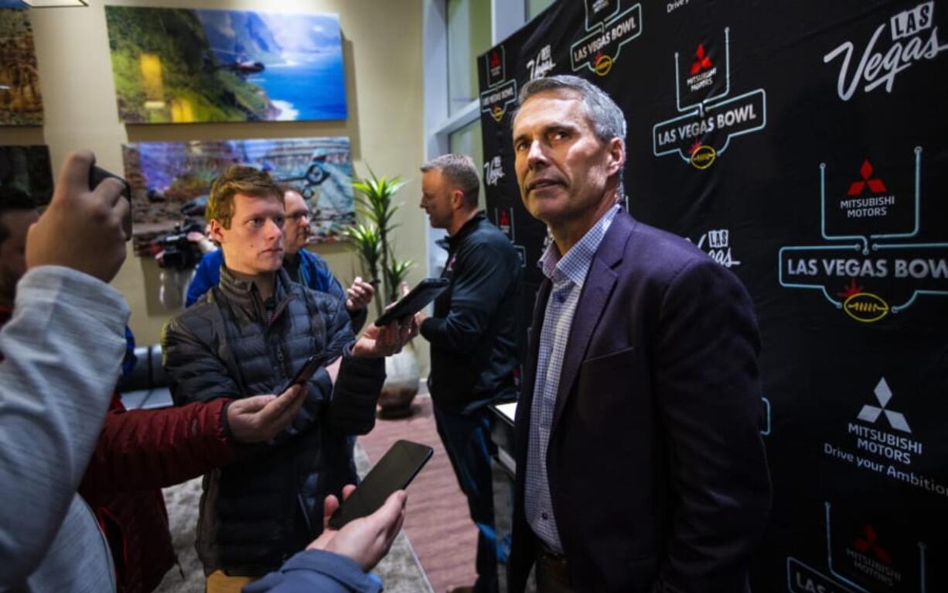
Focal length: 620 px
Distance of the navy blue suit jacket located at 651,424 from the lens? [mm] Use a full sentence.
Looking through the camera, the navy blue suit jacket located at 651,424 is about 1062mm away.
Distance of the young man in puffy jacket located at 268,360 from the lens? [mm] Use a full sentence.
Looking through the camera, the young man in puffy jacket located at 268,360 is about 1307mm away.
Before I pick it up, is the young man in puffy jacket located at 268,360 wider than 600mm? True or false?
False.
